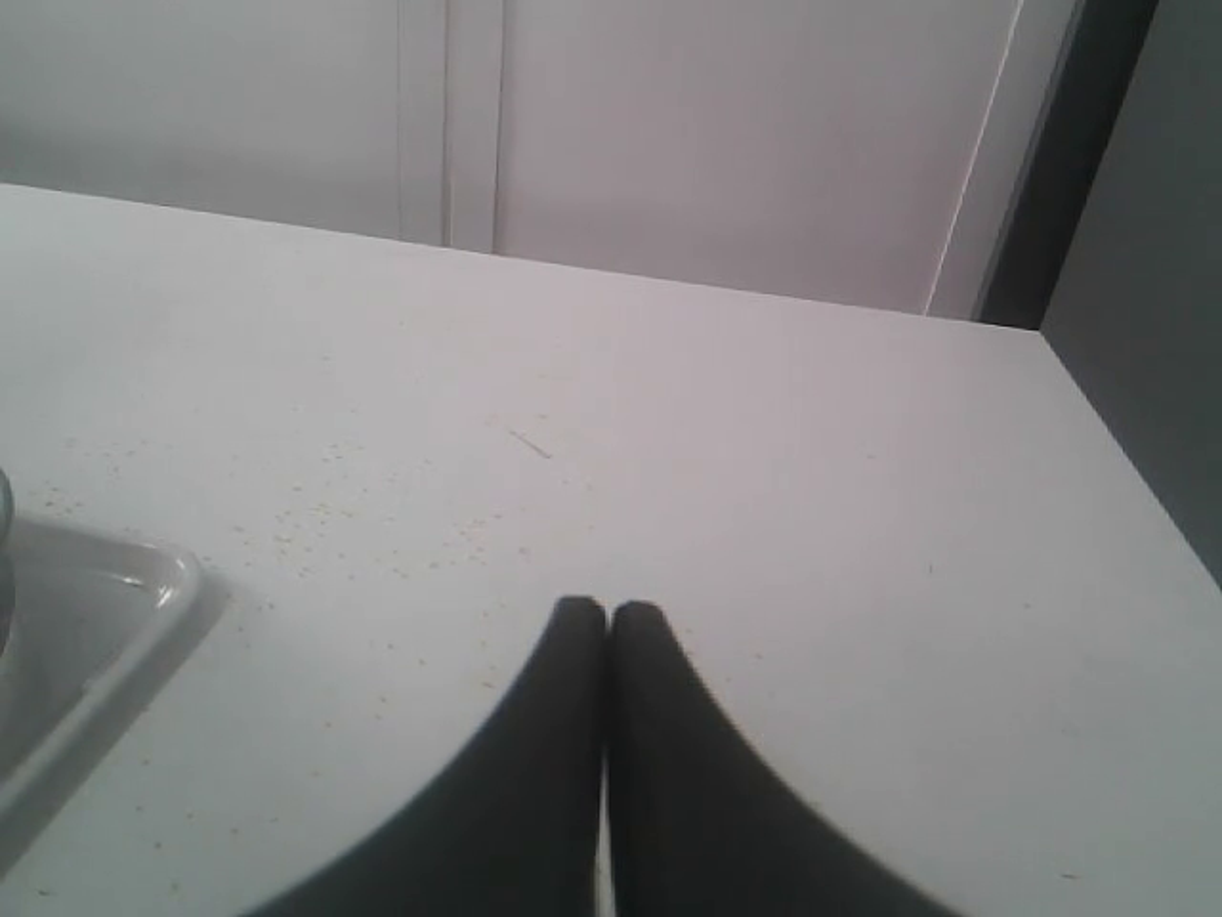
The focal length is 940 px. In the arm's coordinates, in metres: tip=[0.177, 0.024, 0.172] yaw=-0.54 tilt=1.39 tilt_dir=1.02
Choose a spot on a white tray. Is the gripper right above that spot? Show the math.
White tray: at (113, 610)
Where the gripper would land: below the image
Gap right in the image ≈ -0.179 m
Gap up in the image ≈ 0.194 m
Image right, in the arm's axes = (cos(yaw), sin(yaw)) = (cos(-0.54), sin(-0.54)) = (0.858, -0.514)
Image up, in the arm's axes = (-sin(yaw), cos(yaw)) = (0.514, 0.858)
Move = gap right × image right + gap up × image up = -0.179 × (0.858, -0.514) + 0.194 × (0.514, 0.858) = (-0.054, 0.258) m
New position = tip + move = (0.177, 0.024) + (-0.054, 0.258) = (0.123, 0.282) m
Distance to move = √((-0.054)² + 0.258²) = 0.264 m
Lined up (within 0.02 m)? 0.264 ≥ 0.02, so no
